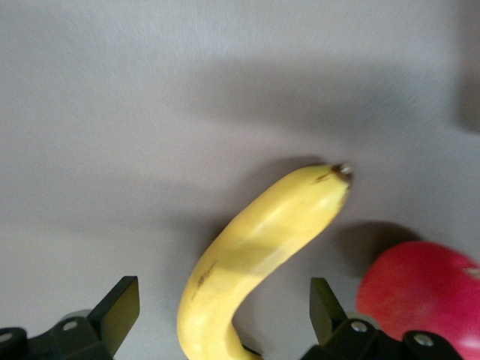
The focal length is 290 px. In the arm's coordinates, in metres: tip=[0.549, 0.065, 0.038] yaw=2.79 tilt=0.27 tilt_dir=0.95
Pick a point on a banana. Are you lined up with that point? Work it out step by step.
Banana: at (259, 251)
Where the gripper would land: (226, 282)
Gap right in the image ≈ 0.020 m
Gap up in the image ≈ 0.021 m
Image right, in the arm's axes = (cos(yaw), sin(yaw)) = (cos(2.79), sin(2.79)) = (-0.939, 0.344)
Image up, in the arm's axes = (-sin(yaw), cos(yaw)) = (-0.344, -0.939)
Move = gap right · image right + gap up · image up = 0.020 · (-0.939, 0.344) + 0.021 · (-0.344, -0.939) = (-0.026, -0.013) m
Goal = tip + move = (0.549, 0.065) + (-0.026, -0.013) = (0.523, 0.052) m
Length of the move = √((-0.026)² + (-0.013)²) = 0.029 m
Lined up (within 0.02 m)? 0.029 ≥ 0.02, so no
